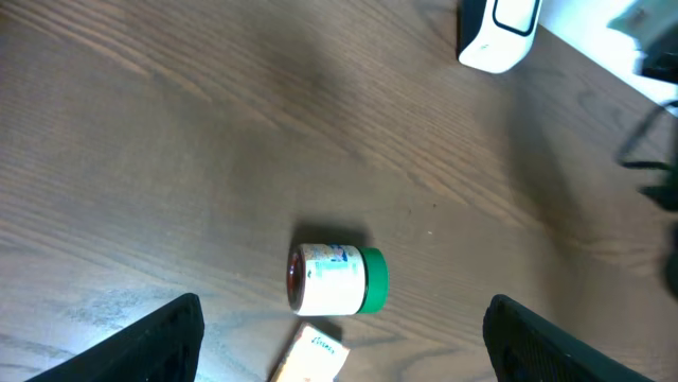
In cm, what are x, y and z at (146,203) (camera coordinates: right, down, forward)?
(-18.1, 1.1, 31.6)

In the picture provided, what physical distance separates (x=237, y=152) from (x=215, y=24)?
0.455ft

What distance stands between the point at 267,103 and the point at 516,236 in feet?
1.262

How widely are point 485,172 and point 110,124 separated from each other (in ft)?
1.475

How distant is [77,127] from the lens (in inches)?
11.92

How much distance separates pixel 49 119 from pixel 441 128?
16.62 inches

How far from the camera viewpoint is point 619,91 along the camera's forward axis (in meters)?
0.638

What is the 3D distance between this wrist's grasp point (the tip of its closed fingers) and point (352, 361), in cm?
31.6

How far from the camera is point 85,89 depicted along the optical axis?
1.013 feet

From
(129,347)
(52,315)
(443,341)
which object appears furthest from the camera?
(443,341)

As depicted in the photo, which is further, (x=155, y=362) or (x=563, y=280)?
(x=563, y=280)

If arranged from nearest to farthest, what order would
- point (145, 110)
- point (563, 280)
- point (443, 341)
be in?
point (145, 110)
point (443, 341)
point (563, 280)

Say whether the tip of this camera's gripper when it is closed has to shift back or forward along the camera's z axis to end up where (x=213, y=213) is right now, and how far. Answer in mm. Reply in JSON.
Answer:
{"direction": "forward", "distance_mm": 242}

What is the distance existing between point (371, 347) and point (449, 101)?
0.333 m

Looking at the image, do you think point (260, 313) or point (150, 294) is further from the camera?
point (260, 313)

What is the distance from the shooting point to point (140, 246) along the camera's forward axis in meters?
0.310

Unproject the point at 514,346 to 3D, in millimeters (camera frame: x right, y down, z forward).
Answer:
(41, 37, 81)

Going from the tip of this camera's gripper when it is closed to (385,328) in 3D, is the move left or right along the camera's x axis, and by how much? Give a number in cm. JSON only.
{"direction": "right", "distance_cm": 5.0}

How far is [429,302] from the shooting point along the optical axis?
421 millimetres

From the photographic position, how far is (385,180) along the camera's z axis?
0.419m

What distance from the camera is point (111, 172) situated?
1.012ft

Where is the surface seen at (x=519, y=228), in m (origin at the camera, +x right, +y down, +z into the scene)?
(0.257, 0.054, 0.495)

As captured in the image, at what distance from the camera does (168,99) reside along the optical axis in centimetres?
33.5

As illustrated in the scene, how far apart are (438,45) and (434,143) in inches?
5.67

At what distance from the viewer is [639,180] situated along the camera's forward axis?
62.4cm

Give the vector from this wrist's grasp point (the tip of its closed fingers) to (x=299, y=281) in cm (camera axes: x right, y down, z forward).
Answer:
(-3.8, 4.8, 21.9)

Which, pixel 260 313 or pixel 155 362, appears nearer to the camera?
pixel 155 362
